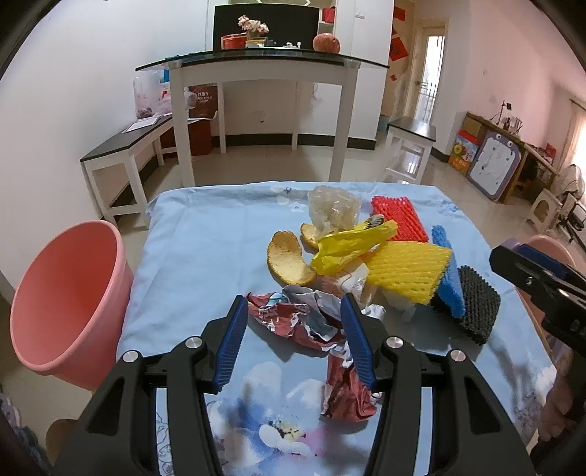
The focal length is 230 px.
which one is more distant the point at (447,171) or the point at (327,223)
the point at (447,171)
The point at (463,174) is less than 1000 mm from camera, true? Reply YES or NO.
NO
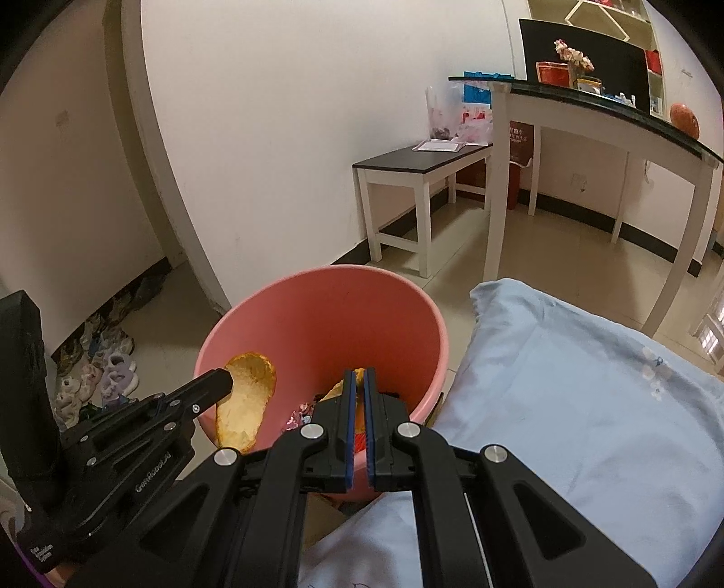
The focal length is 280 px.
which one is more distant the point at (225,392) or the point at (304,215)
the point at (304,215)
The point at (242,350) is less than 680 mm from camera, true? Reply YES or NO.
YES
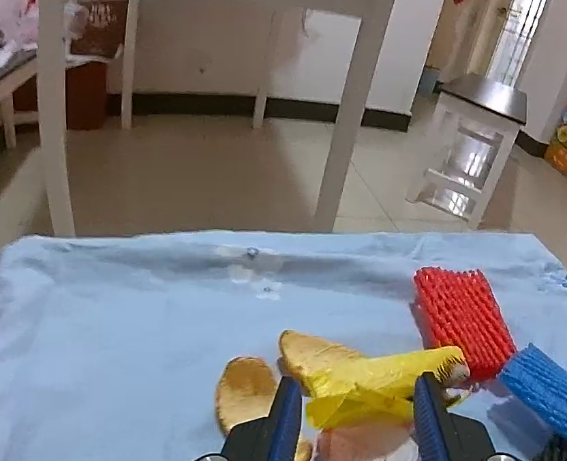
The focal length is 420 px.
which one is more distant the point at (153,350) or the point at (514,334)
the point at (514,334)
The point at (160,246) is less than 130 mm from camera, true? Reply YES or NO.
NO
